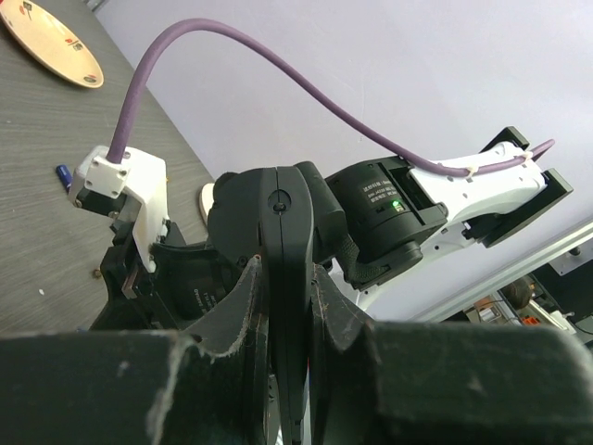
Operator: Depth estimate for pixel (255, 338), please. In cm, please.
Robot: 7.3cm
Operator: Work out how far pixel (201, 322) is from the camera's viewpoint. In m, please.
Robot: 0.084m
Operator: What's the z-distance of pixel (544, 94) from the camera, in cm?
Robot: 72.4cm
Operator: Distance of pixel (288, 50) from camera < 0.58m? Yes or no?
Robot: No
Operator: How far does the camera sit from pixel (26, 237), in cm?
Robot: 32.1cm
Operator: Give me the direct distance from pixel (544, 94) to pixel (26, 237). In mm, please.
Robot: 886mm
